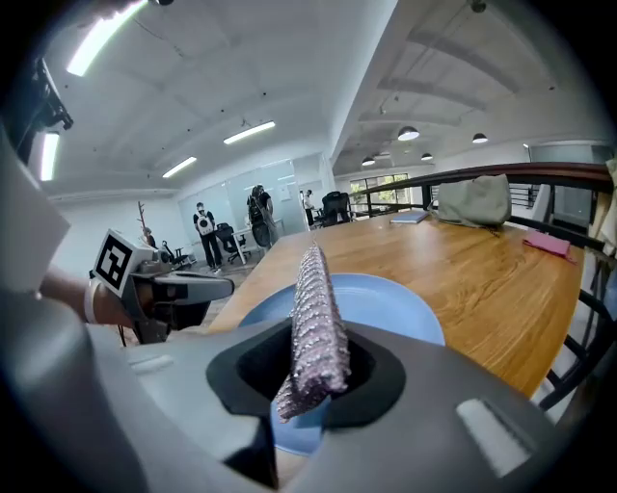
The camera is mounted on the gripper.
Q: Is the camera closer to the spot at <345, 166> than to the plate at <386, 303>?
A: nope
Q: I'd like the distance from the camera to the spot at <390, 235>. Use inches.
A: Its depth is about 19.6 in.
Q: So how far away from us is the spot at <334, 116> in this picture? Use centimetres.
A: About 214.6 cm.
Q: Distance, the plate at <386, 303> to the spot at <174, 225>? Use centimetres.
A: approx 568.1 cm
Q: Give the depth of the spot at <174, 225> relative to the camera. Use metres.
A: About 3.672 m from the camera.
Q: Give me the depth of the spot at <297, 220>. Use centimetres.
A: Somewhere near 388.3 cm.
